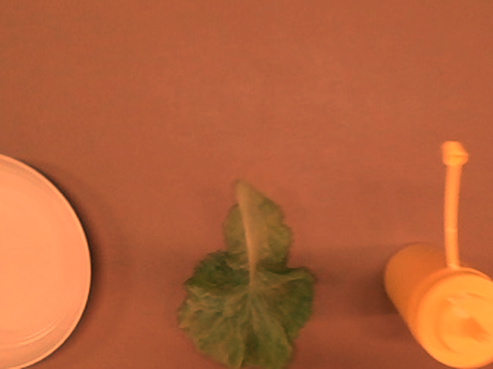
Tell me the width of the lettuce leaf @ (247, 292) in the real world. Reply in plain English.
To fit around the lettuce leaf @ (247, 292), the fingers should spread 11.0 cm.

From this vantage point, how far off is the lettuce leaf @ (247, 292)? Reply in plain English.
The picture puts the lettuce leaf @ (247, 292) at a depth of 50.4 cm.

